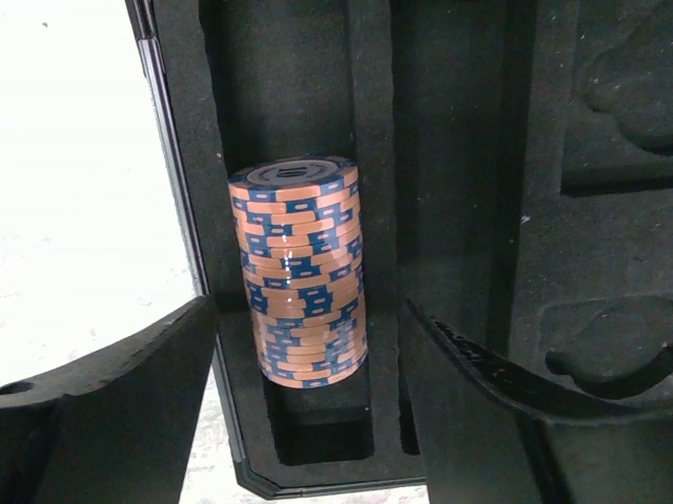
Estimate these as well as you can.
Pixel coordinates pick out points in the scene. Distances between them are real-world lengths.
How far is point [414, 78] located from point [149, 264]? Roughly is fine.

~5 inches

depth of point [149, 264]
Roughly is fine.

Point [149, 264] sits about 8 inches away.

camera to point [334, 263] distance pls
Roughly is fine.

5 inches or so.

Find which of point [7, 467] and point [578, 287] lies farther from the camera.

Point [578, 287], by depth.

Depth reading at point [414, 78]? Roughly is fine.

Maybe 6 inches.

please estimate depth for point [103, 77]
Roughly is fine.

7 inches from the camera.

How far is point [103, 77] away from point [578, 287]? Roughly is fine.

Looks like 8 inches.

